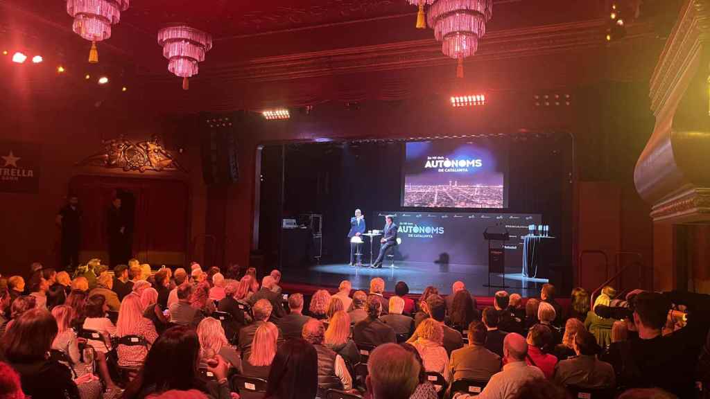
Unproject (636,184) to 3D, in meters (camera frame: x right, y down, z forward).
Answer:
(3.18, -0.17, 5.88)

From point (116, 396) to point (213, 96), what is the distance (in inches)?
271

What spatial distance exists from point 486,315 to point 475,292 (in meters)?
5.20

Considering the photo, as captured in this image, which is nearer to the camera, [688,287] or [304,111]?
[688,287]

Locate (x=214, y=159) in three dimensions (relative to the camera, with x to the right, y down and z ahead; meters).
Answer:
(-2.82, -0.80, 10.46)

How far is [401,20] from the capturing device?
22.1 ft

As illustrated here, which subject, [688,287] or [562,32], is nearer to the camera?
[688,287]

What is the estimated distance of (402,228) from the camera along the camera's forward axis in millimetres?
14484

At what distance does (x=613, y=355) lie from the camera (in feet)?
10.1

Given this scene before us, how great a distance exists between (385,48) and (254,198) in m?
4.47

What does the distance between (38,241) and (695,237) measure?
999 cm

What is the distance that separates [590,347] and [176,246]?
30.8ft

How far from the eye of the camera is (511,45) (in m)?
7.57

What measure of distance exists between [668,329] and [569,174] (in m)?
5.59

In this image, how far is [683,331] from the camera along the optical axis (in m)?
2.77

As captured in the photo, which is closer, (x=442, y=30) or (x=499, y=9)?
(x=442, y=30)

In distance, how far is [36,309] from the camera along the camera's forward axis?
8.46ft

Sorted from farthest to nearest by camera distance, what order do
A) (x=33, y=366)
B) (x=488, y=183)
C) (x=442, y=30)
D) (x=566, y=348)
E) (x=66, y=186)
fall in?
1. (x=488, y=183)
2. (x=66, y=186)
3. (x=442, y=30)
4. (x=566, y=348)
5. (x=33, y=366)

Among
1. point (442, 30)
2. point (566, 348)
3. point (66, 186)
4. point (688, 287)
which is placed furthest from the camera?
point (66, 186)

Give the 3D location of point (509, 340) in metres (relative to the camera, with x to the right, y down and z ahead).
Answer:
(0.86, 0.79, 2.91)

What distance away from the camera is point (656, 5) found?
5.01 metres

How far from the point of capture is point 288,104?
9195mm

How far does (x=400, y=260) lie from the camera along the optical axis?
14508mm
